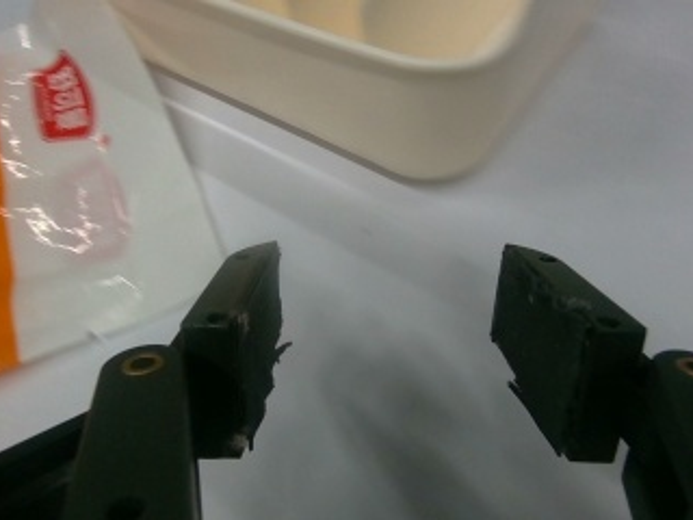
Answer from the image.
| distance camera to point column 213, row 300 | 3 in |
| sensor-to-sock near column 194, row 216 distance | Not visible |
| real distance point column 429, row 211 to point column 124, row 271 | 4 in |
